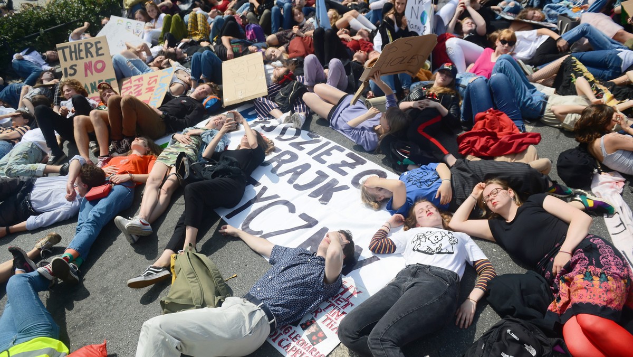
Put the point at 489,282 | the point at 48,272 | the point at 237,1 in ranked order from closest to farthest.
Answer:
1. the point at 489,282
2. the point at 48,272
3. the point at 237,1

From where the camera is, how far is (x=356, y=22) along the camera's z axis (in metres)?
7.75

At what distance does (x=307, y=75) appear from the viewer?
617cm

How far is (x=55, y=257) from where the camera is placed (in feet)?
11.7

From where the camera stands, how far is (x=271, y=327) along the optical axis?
2.82m

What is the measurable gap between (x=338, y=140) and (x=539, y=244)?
3079mm

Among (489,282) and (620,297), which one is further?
(489,282)

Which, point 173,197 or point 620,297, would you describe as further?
point 173,197

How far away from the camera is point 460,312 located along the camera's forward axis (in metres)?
2.76

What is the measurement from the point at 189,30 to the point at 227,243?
818 centimetres

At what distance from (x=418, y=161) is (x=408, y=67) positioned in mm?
1413

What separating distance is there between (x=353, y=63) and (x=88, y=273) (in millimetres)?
5074

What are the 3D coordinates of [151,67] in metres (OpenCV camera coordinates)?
(-3.78, -2.53, 8.02)

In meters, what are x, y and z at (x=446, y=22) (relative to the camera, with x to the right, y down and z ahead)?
(2.40, -2.88, 6.48)

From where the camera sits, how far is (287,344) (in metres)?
2.83

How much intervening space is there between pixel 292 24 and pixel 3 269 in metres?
8.18

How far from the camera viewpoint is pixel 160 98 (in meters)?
6.72

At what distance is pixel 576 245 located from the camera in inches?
105

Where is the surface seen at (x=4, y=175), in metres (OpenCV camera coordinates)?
(-4.52, -0.05, 5.06)

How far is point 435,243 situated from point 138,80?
681 cm

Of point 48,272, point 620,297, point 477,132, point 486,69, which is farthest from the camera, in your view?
point 486,69

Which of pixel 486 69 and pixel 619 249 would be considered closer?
pixel 619 249

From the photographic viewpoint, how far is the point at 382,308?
2.72 metres
